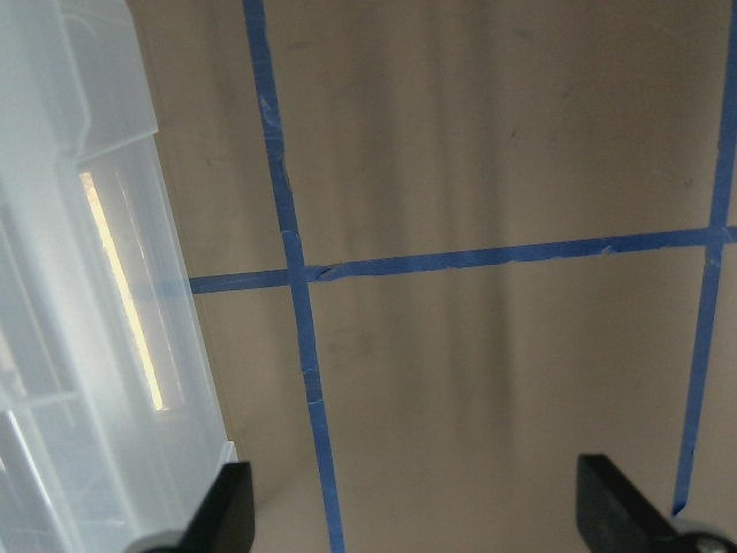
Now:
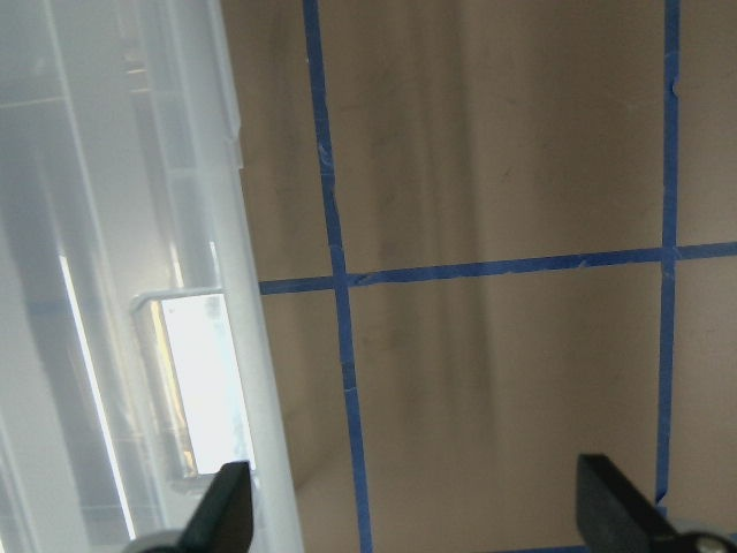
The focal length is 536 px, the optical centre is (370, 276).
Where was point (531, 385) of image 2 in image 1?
[535, 393]
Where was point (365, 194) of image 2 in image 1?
[325, 163]
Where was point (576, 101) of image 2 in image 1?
[610, 33]
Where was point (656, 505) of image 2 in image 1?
[674, 518]
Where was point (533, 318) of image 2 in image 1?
[541, 316]
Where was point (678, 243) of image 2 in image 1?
[729, 223]
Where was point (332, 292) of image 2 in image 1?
[287, 289]
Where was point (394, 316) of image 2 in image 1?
[367, 316]
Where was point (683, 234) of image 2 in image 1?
[734, 211]
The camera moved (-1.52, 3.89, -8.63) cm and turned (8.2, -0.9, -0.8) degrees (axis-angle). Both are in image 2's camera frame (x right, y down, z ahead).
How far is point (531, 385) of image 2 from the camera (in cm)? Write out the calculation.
Match in image 1: (535, 393)
Lens distortion: small
With the camera's turn undone = (535, 393) rotated by (-8.2, 0.9, 0.8) degrees = (549, 480)
Shift in y = 480 - 385 = 95 px
Pixels from centre = 480 - 276 = 204 px
Depth = (focal length × move down - pixels from centre × move ahead) / shift = (536 × 3.89 - 204 × (-8.63)) / 95 = (2085.04 - (-1760.52)) / 95 = 3845.56 / 95 = 40.5 cm
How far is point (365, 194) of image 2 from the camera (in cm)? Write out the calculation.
Match in image 1: (325, 163)
Lens distortion: small
With the camera's turn undone = (325, 163) rotated by (-8.2, 0.9, 0.8) degrees = (335, 241)
Shift in y = 241 - 194 = 47 px
Pixels from centre = 241 - 276 = -35 px
Depth = (focal length × move down - pixels from centre × move ahead) / shift = (536 × 3.89 - (-35) × (-8.63)) / 47 = (2085.04 - 302.05) / 47 = 1782.99 / 47 = 37.9 cm
